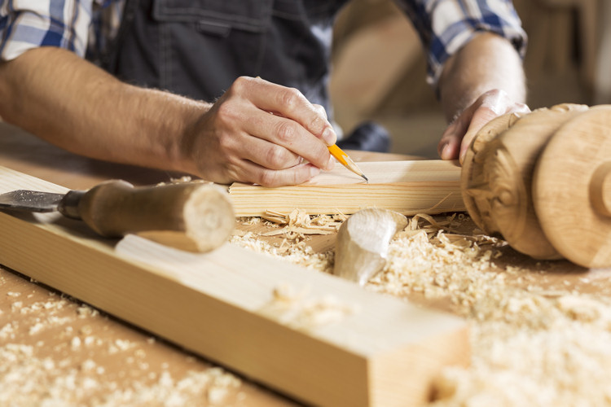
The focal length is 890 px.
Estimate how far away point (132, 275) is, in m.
0.523
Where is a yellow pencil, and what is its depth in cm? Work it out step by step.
Position in the image: (345, 160)
Edge pixels: (329, 146), (368, 181)
Span in the image = sqrt((368 - 329)**2 + (181 - 146)**2) = 52 px
Physical span ~ 4.0 cm
Depth = focal length * physical span / span in the image = 890 * 4.0 / 52 = 68.5 cm
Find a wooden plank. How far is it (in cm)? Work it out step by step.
Position in the image: (361, 194)
Edge pixels: (232, 200), (459, 184)
Span in the image = sqrt((459 - 232)**2 + (200 - 184)**2) = 228 px
Physical span ~ 17.1 cm
Depth = focal length * physical span / span in the image = 890 * 17.1 / 228 = 66.8 cm
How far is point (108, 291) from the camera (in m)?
0.540
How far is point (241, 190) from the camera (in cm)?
68.2
